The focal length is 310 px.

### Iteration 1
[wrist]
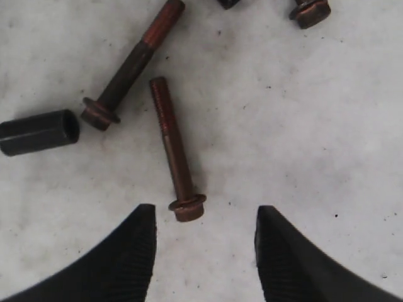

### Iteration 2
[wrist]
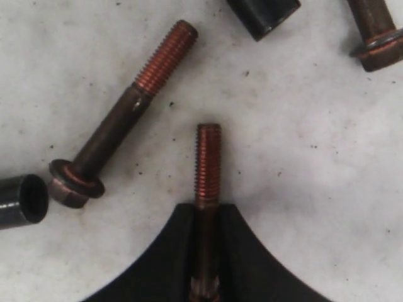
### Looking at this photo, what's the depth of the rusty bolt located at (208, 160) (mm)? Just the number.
109

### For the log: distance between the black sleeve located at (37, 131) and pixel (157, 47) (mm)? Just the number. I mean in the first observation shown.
70

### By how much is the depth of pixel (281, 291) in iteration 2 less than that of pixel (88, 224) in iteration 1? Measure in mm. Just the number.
109

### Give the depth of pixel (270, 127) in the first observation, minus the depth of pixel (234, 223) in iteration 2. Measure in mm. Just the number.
68

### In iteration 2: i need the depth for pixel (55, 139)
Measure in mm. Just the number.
117

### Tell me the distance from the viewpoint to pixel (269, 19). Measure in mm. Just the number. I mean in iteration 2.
96

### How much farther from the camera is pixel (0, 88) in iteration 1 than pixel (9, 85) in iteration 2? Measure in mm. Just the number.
50

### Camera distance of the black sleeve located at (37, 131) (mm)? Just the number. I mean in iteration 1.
151

